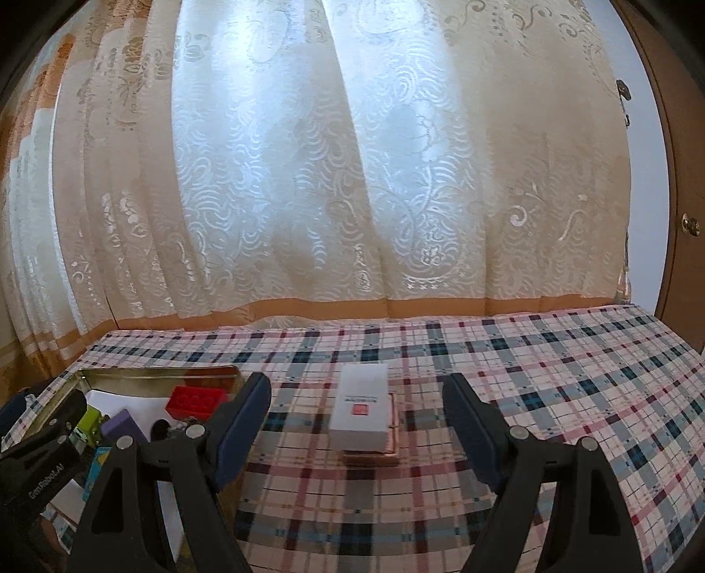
Input: Measure the point at (308, 459) to the point at (448, 226), straight line.
A. 12 in
B. 7 in
Output: A
Input: Along the viewing direction, how far away is the point at (448, 226)?
A. 7 in
B. 13 in
Output: B
Input: In terms of distance to the camera, which is greater: the point at (424, 214) or the small white box located at (362, 408)?
A. the point at (424, 214)
B. the small white box located at (362, 408)
Output: A
Input: What's the range from the camera to the point at (246, 348)?
A. 5 in
B. 8 in
C. 3 in
D. 14 in
Output: D
Input: Is the checked desk located at (551, 397) at less than 4.9 in from the camera?
A. Yes
B. No
Output: B
